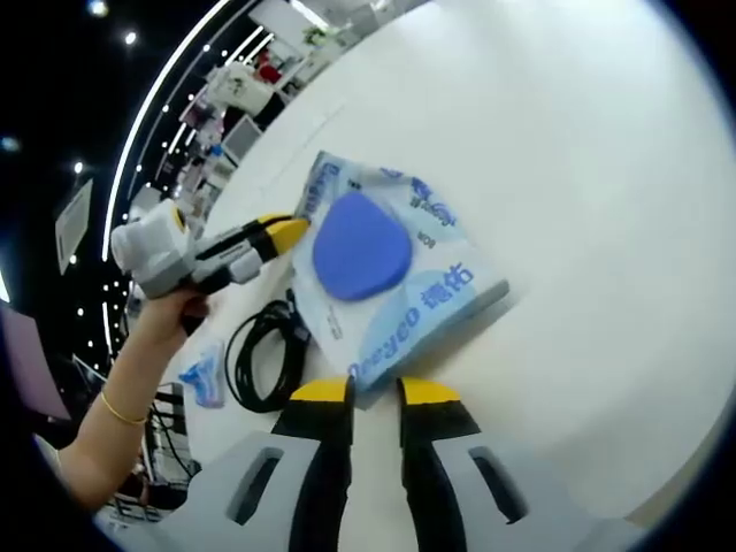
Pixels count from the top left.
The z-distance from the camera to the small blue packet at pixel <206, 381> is 260 mm.
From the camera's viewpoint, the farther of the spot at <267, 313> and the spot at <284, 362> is the spot at <267, 313>.
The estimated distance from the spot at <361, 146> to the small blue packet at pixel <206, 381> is 369 mm.
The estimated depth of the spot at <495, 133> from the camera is 141 mm.
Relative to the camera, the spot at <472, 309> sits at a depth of 104 mm.
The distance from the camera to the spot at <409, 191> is 162 mm.
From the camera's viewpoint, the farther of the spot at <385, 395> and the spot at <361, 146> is the spot at <361, 146>.
